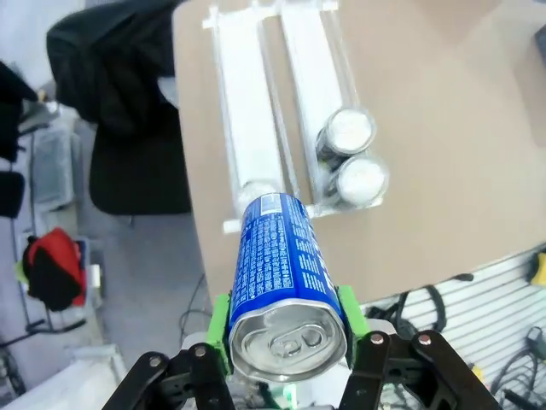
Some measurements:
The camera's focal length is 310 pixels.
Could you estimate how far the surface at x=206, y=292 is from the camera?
136.2 centimetres

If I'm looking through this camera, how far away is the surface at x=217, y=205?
47.8 centimetres

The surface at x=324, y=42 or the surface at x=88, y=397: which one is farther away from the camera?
The surface at x=88, y=397

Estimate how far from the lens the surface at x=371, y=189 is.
32.7 centimetres

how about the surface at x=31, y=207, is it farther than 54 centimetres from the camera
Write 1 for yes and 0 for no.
1

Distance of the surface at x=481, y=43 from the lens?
47.5 centimetres

